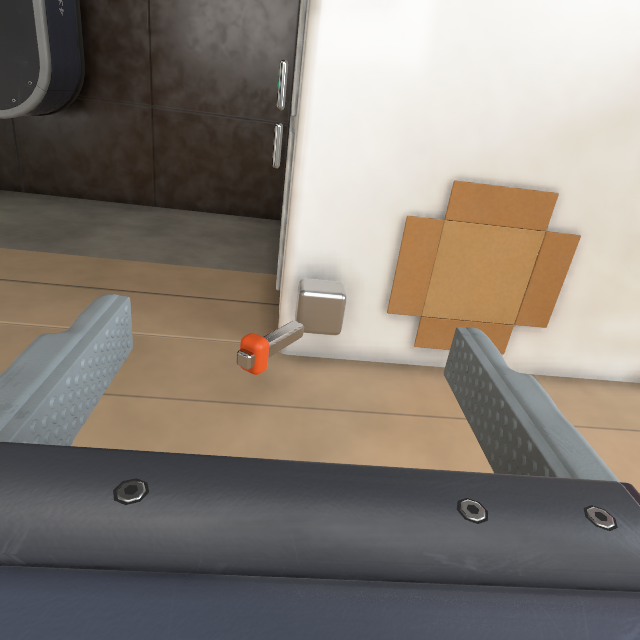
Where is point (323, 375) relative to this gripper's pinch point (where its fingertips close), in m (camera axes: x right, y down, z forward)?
(0.013, 0.072, 0.489)

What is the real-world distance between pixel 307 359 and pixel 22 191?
110.5 cm

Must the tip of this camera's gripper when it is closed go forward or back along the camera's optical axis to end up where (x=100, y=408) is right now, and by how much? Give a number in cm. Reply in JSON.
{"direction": "forward", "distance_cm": 36.9}

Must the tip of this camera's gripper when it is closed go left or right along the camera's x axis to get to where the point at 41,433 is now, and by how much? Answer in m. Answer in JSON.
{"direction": "left", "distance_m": 0.052}

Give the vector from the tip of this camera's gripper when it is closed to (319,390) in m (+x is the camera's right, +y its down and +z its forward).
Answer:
(0.008, 0.087, 0.455)

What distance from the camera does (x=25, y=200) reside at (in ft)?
4.069

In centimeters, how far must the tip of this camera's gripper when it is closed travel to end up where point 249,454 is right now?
36.5

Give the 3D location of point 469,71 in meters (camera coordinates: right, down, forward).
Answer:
(0.172, -0.286, 0.538)

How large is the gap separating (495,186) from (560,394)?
12.70 inches

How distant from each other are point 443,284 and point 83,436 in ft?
1.569

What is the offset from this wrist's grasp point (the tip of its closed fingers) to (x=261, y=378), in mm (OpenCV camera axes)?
(-70, 73, 463)

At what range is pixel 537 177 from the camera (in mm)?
595

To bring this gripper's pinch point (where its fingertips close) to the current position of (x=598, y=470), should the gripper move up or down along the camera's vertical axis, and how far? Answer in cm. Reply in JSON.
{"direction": "down", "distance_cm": 2.7}

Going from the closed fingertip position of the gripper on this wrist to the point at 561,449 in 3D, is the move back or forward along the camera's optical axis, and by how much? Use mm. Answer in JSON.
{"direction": "back", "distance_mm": 57}

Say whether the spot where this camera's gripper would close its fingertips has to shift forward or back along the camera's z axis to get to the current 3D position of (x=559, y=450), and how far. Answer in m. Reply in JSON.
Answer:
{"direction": "back", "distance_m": 0.057}

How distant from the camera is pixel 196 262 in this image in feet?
3.235

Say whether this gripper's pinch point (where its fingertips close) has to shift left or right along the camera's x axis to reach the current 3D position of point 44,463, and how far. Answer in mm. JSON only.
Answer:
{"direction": "left", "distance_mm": 32}

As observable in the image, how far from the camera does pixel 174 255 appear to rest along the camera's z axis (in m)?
1.007

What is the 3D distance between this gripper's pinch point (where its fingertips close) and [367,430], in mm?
417

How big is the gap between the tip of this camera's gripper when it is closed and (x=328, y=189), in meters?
0.458
